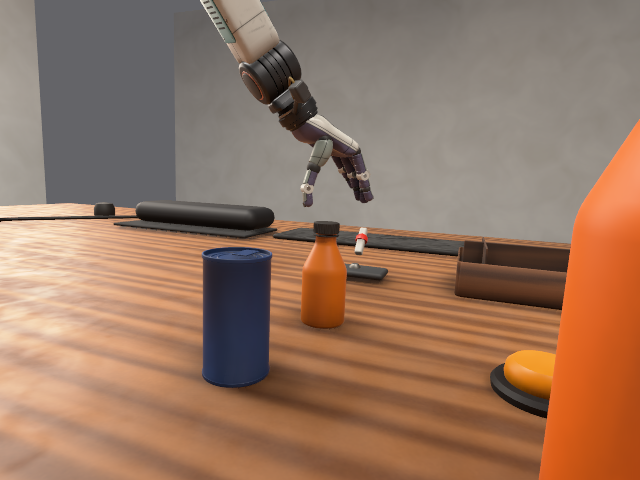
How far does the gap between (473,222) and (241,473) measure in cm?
438.2

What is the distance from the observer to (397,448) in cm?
25.5

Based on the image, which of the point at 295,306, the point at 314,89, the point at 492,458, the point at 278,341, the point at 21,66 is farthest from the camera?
the point at 314,89

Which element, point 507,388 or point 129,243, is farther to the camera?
point 129,243

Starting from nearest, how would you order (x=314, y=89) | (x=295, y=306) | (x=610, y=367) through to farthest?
1. (x=610, y=367)
2. (x=295, y=306)
3. (x=314, y=89)

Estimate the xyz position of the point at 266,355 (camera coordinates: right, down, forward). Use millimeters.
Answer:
(-45, 98, 337)

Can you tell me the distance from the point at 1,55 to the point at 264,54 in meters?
3.78

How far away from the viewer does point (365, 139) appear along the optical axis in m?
4.54

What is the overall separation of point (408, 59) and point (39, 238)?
13.679 feet

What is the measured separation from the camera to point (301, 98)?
0.53 m

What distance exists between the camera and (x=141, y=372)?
1.108 feet

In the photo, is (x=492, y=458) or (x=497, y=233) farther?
(x=497, y=233)

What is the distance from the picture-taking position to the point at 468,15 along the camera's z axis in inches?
158.61

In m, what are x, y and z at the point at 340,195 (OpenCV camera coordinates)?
(0.243, -0.528, 4.724)

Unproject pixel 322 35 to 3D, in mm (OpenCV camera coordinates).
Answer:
(29, -2342, 4558)

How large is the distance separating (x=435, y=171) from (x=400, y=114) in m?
0.74

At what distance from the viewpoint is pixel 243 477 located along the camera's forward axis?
0.23 meters

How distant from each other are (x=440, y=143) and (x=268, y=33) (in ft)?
13.23

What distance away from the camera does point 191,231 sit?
111.7 centimetres

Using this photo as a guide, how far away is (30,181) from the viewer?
3.47 meters

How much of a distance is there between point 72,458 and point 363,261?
0.67 meters

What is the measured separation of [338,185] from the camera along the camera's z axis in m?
4.72

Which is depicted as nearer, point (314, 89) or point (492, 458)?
point (492, 458)
